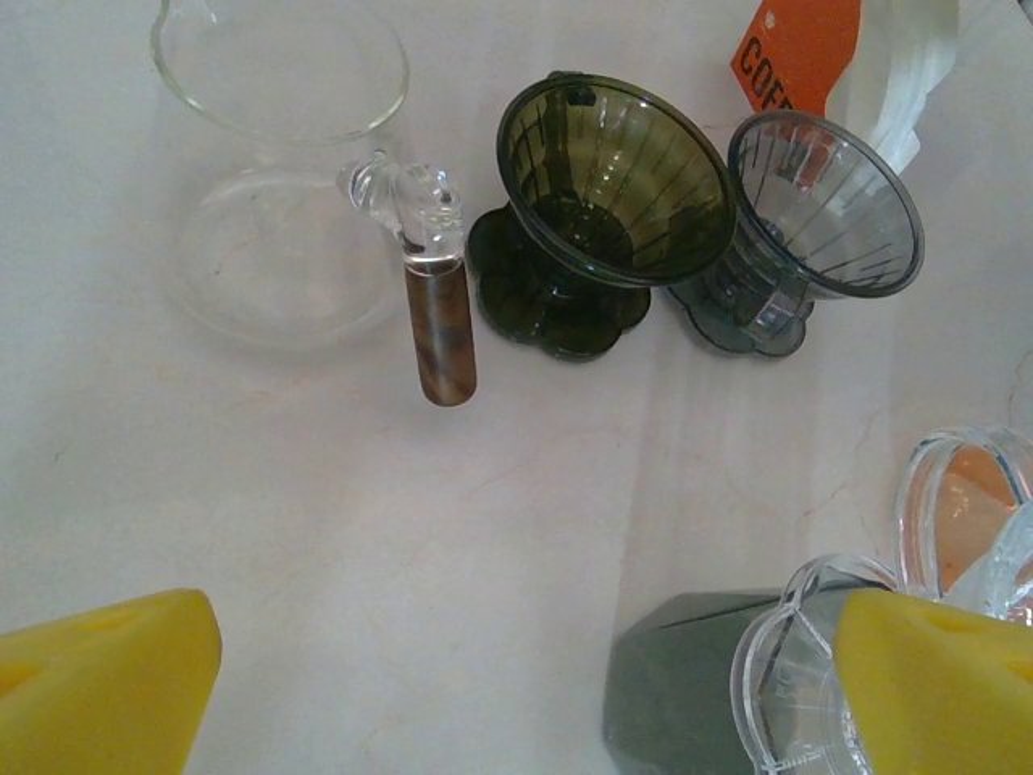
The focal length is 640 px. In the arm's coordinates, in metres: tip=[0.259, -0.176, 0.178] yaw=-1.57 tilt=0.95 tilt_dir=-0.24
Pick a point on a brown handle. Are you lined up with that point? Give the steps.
Brown handle: pixel (446, 331)
Where the gripper would land, going straight down: (387, 672)
Gap right in the picture ≈ 0.003 m
Gap up in the picture ≈ 0.106 m
Picture right, in the arm's axes = (cos(yaw), sin(yaw)) = (cos(-1.57), sin(-1.57)) = (0.001, -1.000)
Picture up, in the arm's axes = (-sin(yaw), cos(yaw)) = (1.000, 0.001)
Move = gap right · picture right + gap up · picture up = 0.003 · (0.001, -1.000) + 0.106 · (1.000, 0.001) = (0.106, -0.003) m
Target = tip + move = (0.259, -0.176) + (0.106, -0.003) = (0.365, -0.179) m
Distance to move = √(0.106² + (-0.003)²) = 0.106 m
Lined up (within 0.02 m)? 0.106 ≥ 0.02, so no
